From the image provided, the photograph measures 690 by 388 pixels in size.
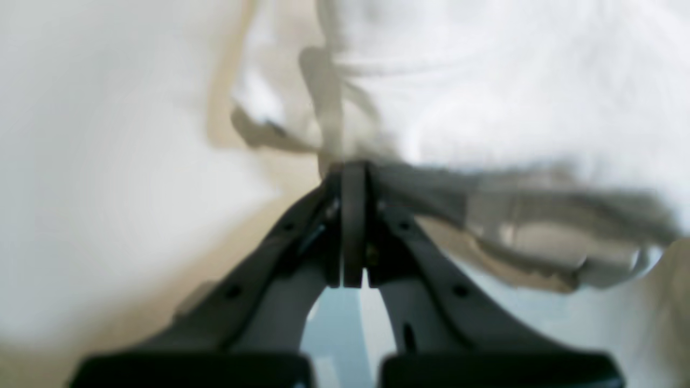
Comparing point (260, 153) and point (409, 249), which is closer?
point (409, 249)

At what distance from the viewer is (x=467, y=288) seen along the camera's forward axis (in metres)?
0.07

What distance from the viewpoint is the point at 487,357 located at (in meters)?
0.04

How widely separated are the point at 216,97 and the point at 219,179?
0.118 feet

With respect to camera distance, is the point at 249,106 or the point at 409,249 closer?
the point at 409,249

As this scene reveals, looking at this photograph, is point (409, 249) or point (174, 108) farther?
point (174, 108)

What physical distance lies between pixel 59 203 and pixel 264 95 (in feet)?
0.31

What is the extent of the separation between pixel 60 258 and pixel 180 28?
0.11 m

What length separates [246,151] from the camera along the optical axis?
129 mm

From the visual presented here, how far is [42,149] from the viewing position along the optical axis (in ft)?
0.39

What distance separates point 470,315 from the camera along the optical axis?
5.9 cm

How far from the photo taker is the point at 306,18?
0.13m

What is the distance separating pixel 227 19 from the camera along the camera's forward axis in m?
0.13

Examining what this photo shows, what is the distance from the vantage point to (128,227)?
0.401 feet

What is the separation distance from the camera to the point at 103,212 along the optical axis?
0.12m

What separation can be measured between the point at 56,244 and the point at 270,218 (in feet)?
0.28

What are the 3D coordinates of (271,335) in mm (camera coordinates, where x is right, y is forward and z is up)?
(-18, 68, -32)

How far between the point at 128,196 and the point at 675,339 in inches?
11.58

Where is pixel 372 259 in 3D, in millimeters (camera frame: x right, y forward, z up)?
(7, 100, -21)

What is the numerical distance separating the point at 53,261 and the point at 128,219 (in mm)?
33

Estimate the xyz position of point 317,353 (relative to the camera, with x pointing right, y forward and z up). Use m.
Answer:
(-0.015, 0.134, -0.072)
